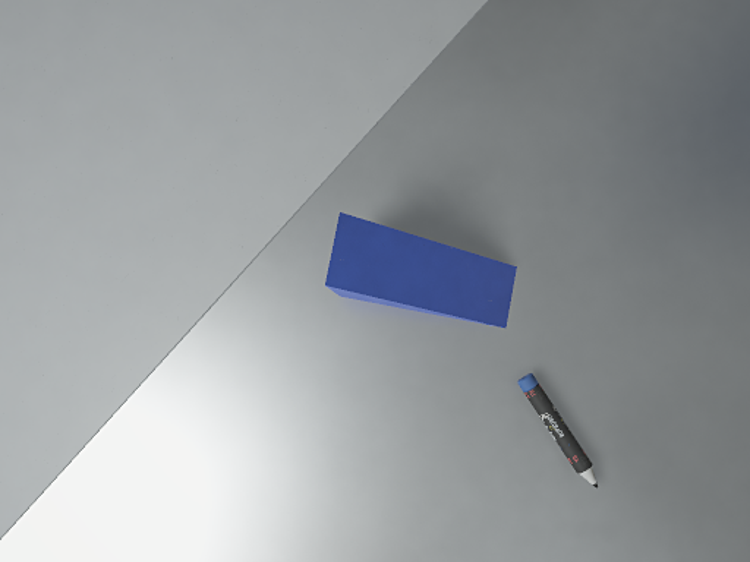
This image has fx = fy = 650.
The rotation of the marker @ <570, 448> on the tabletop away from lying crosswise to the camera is 57°.
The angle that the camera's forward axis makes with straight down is 6°.
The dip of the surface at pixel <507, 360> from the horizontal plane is 0°.
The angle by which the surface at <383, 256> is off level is 36°.
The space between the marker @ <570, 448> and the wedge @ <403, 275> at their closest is 4.3 cm.
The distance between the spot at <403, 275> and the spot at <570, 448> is 20.0 cm.
